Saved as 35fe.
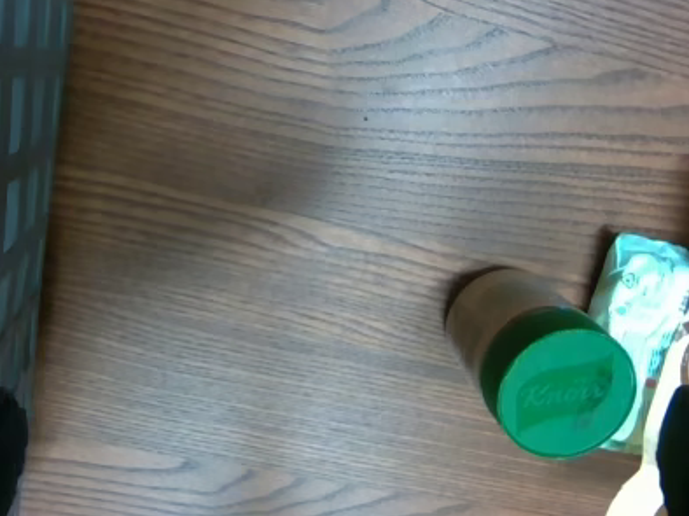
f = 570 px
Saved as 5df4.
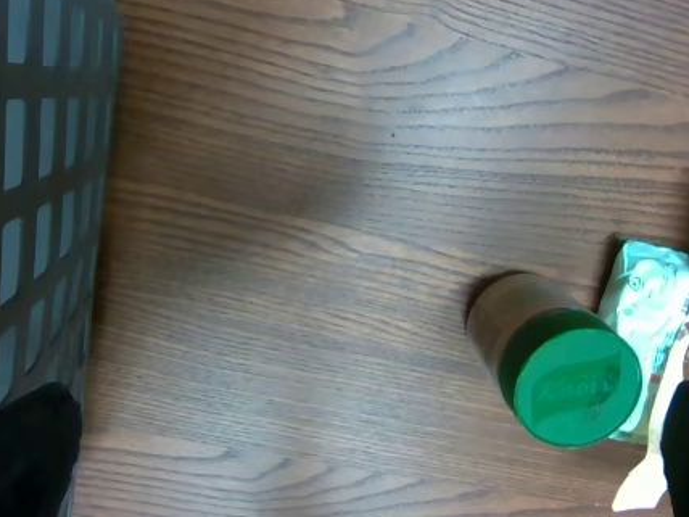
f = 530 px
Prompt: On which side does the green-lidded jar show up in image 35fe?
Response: right

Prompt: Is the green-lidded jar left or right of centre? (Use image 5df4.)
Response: right

